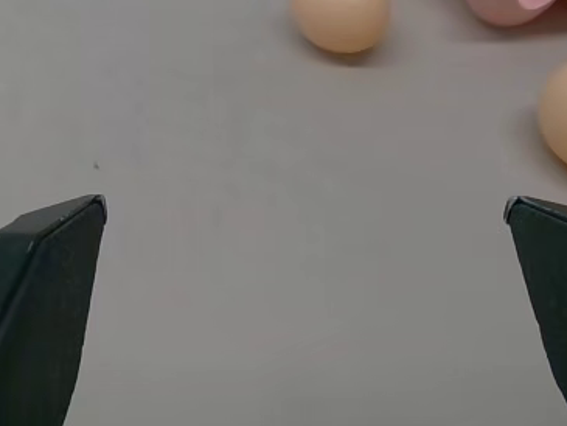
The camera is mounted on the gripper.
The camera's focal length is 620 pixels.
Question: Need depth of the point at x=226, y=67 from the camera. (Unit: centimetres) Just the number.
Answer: 26.3

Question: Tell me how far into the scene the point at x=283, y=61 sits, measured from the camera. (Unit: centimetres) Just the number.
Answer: 26.6

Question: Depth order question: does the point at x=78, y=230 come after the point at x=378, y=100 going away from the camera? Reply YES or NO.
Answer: NO

